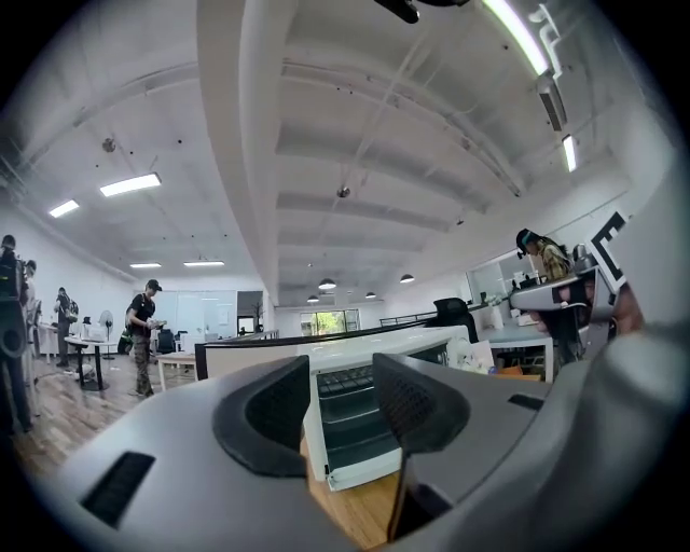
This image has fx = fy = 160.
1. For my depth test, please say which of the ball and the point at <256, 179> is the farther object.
No ball visible.
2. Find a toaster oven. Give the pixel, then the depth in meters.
<367, 403>, 0.27 metres
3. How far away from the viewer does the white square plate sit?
Not in the image.
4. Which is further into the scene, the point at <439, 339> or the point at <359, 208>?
The point at <359, 208>.
